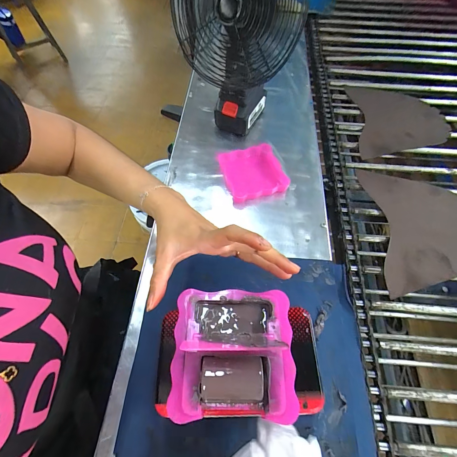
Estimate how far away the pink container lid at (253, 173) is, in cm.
48.3
